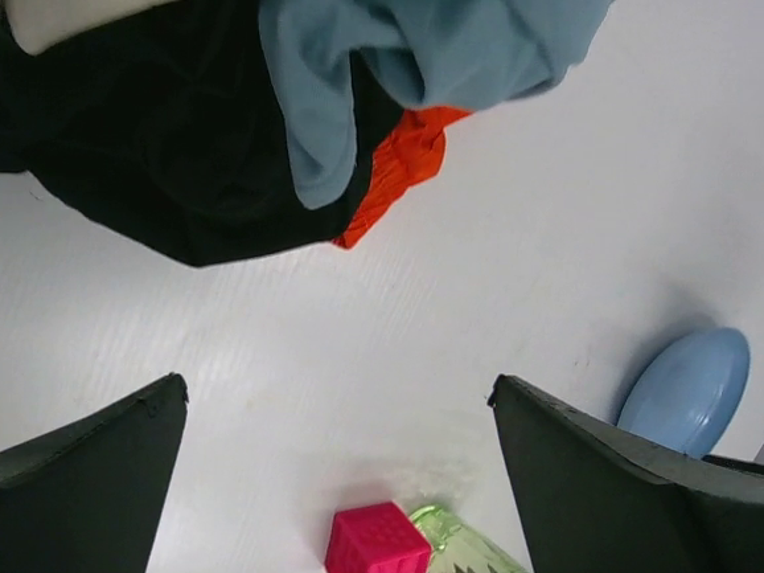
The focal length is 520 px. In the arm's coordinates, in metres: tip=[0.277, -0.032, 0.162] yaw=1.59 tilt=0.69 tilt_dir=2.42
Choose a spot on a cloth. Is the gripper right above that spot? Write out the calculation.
Cloth: pixel (463, 53)
Going straight down, the gripper lands at: (203, 263)
Gap right in the image ≈ 0.046 m
Gap up in the image ≈ 0.088 m
Image right, in the arm's axes = (cos(yaw), sin(yaw)) = (cos(1.59), sin(1.59)) = (-0.019, 1.000)
Image up, in the arm's axes = (-sin(yaw), cos(yaw)) = (-1.000, -0.019)
Move = gap right × image right + gap up × image up = 0.046 × (-0.019, 1.000) + 0.088 × (-1.000, -0.019) = (-0.089, 0.044) m
Goal = tip + move = (0.277, -0.032) + (-0.089, 0.044) = (0.188, 0.012) m
Distance to move = √((-0.089)² + 0.044²) = 0.099 m
Lined up (within 0.02 m)? 0.099 ≥ 0.02, so no
